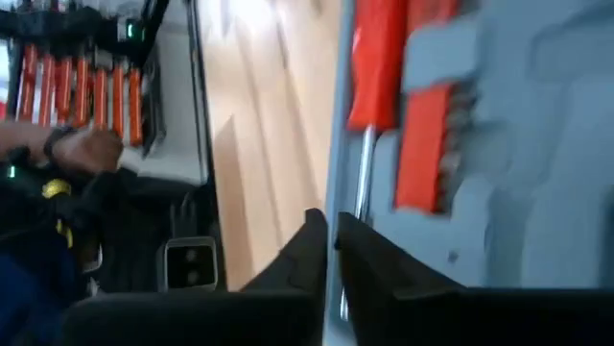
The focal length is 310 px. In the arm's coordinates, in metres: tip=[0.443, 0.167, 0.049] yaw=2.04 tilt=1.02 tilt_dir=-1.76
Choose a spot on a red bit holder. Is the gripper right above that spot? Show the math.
Red bit holder: pixel (418, 187)
Spot straight below the gripper: (399, 228)
Error right in the picture ≈ 0.010 m
Error up in the picture ≈ 0.016 m
Picture right, in the arm's axes = (cos(yaw), sin(yaw)) = (cos(2.04), sin(2.04)) = (-0.452, 0.892)
Picture up, in the arm's axes = (-sin(yaw), cos(yaw)) = (-0.892, -0.452)
Move = error right × picture right + error up × picture up = 0.010 × (-0.452, 0.892) + 0.016 × (-0.892, -0.452) = (-0.019, 0.002) m
Target = tip + move = (0.443, 0.167) + (-0.019, 0.002) = (0.424, 0.169) m
Length of the move = √((-0.019)² + 0.002²) = 0.019 m
Lined up (within 0.02 m)? 0.019 < 0.02, so yes
